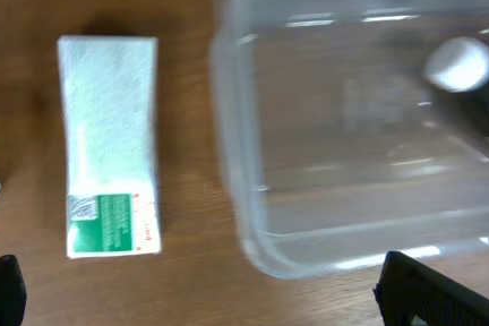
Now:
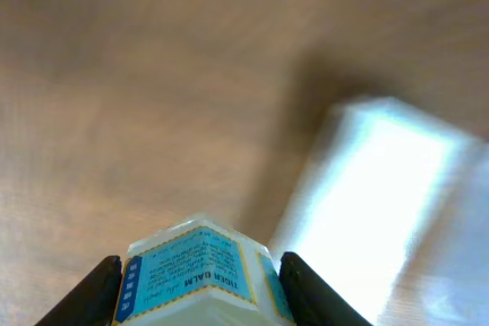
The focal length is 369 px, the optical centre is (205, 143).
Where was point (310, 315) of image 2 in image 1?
on the gripper
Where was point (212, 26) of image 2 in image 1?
out of view
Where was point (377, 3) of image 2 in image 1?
out of view
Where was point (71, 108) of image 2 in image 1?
out of view
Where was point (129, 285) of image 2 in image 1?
on the gripper
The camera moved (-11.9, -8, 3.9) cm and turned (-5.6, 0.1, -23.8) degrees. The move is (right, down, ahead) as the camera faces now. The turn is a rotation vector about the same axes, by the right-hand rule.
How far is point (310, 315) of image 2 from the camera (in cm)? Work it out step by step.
Same point in image 1: it moves with the camera, so can't triangulate
Estimated depth: about 6.9 cm
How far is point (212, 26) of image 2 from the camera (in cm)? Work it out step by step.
Same point in image 1: out of view, so can't triangulate
Estimated depth: about 16.4 cm
